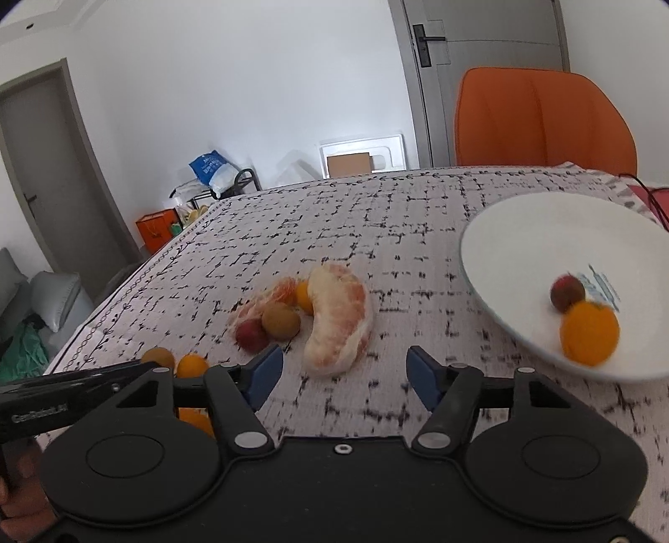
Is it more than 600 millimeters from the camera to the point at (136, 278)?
No
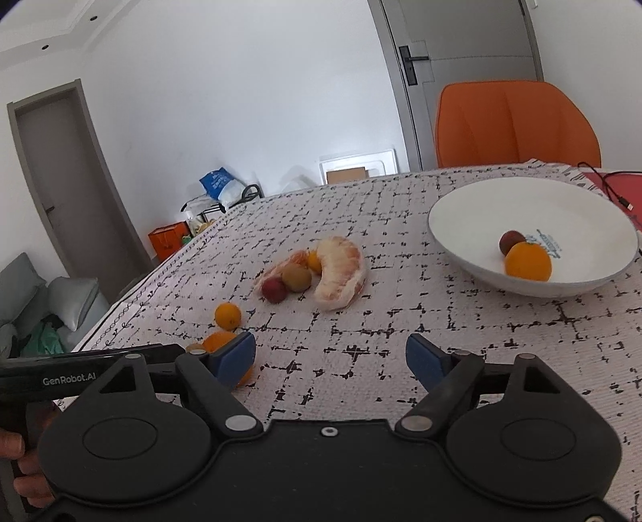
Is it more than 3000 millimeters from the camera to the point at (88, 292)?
No
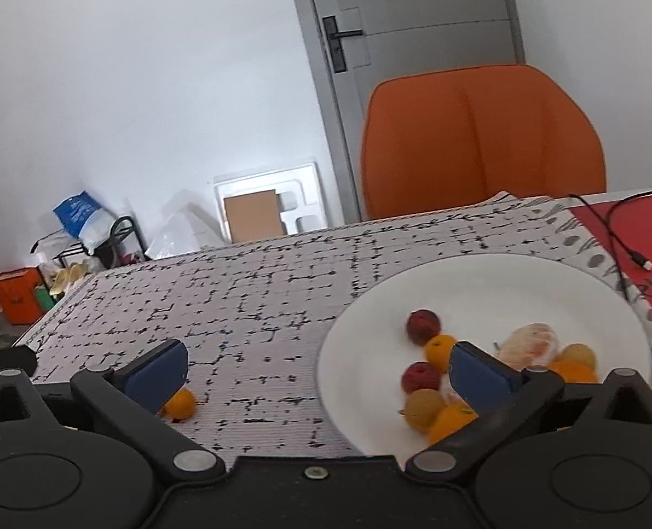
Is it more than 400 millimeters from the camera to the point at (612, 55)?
Yes
